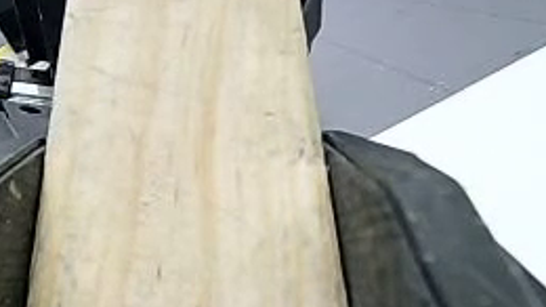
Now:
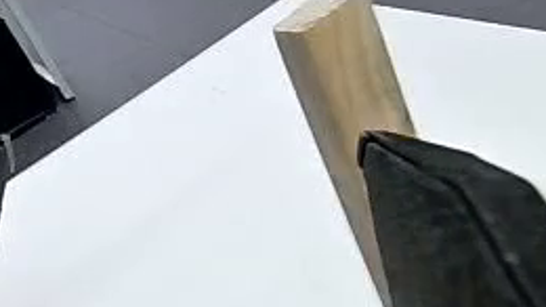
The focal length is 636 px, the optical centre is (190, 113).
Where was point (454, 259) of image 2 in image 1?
on the gripper
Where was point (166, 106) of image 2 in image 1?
[449, 137]
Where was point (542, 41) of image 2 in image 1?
out of view
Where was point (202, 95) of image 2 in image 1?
[497, 128]
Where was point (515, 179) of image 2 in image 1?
on the gripper
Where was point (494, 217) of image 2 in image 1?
on the gripper
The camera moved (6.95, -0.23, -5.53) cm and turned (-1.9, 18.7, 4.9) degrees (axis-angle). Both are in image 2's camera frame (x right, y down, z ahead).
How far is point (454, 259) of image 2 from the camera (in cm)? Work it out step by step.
Same point in image 1: it moves with the camera, so can't triangulate
Depth ≈ 6.9 cm
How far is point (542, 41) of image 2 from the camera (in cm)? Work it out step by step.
Same point in image 1: out of view, so can't triangulate
Depth ≈ 54.1 cm
